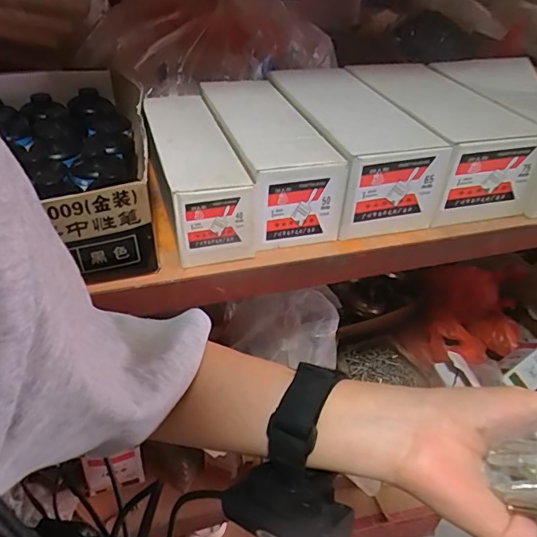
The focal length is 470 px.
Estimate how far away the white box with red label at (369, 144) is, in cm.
48.3
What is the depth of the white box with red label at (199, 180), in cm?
43.4
